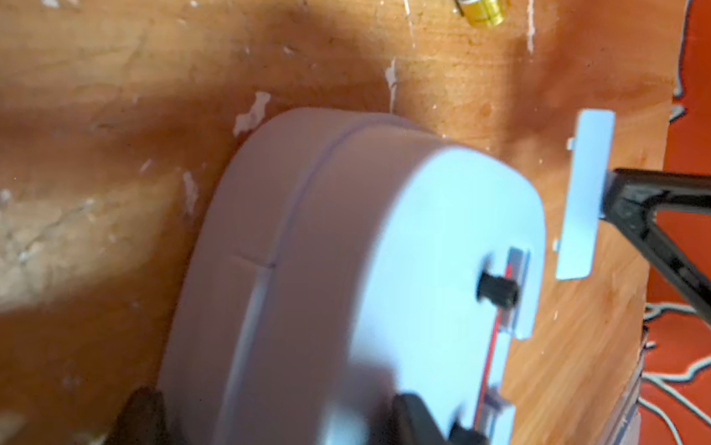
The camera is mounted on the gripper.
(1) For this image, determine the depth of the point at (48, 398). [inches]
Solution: 3.6 in
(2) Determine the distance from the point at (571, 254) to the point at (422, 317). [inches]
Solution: 6.5 in
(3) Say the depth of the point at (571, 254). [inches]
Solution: 9.9 in
